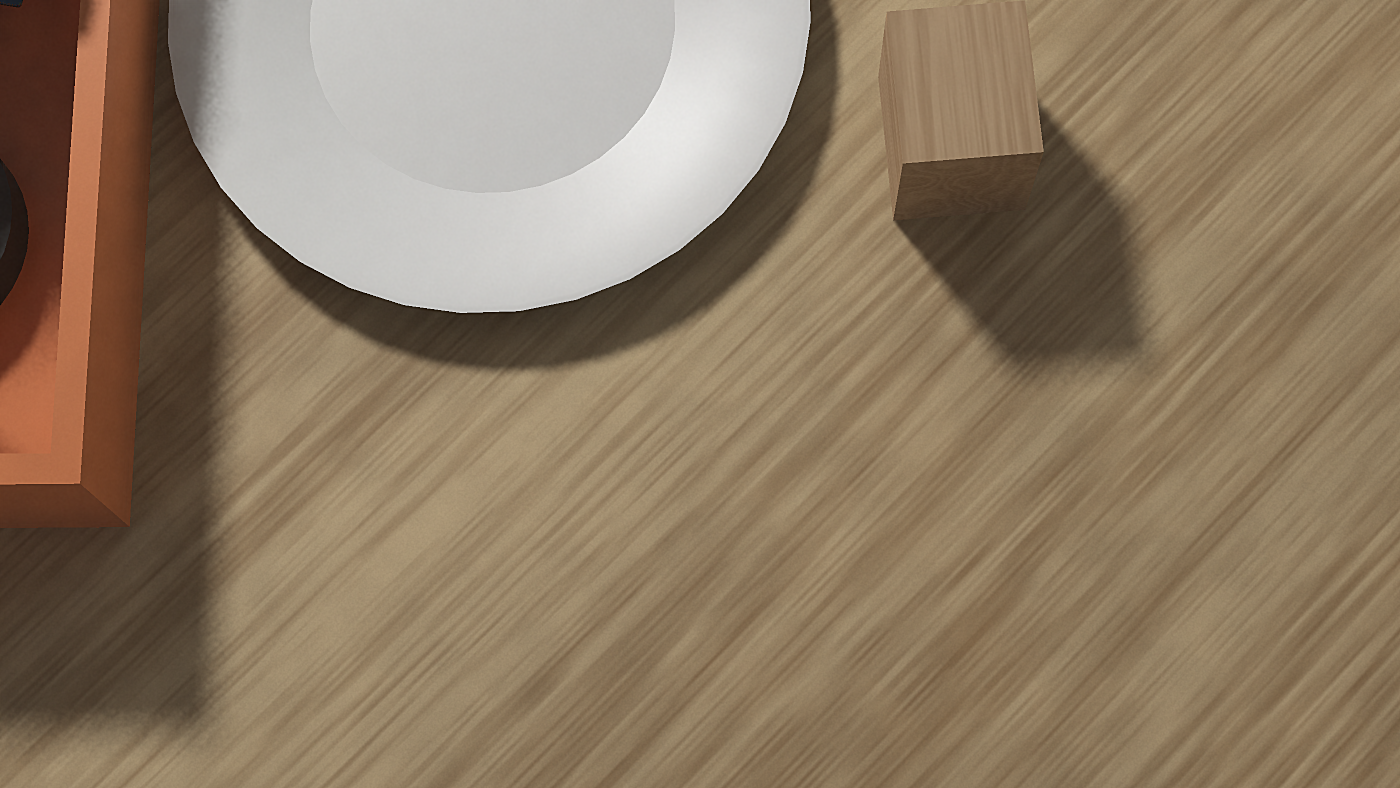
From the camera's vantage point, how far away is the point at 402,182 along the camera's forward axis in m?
1.009

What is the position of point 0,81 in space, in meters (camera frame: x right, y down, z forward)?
(-0.288, -0.129, 1.026)

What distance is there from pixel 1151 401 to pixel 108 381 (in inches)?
15.93

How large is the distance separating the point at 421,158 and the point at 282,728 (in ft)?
0.773

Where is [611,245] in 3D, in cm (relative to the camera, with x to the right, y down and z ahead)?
(-3.5, -5.9, 99.0)

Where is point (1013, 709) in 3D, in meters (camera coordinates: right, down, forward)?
(0.120, 0.121, 0.954)

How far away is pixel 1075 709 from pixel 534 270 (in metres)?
0.271

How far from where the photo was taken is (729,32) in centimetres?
101.7

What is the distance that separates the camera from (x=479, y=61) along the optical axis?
3.357ft

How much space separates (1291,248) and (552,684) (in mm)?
342

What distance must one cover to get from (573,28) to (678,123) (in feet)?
0.203

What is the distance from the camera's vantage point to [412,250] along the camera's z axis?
993mm

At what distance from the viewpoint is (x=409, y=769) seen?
3.124 ft

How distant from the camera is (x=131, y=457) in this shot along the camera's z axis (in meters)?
0.983

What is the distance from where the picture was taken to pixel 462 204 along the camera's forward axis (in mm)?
1005

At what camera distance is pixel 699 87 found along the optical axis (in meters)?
1.013

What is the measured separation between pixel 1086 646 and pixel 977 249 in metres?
0.165

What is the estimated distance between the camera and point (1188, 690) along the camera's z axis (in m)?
0.954
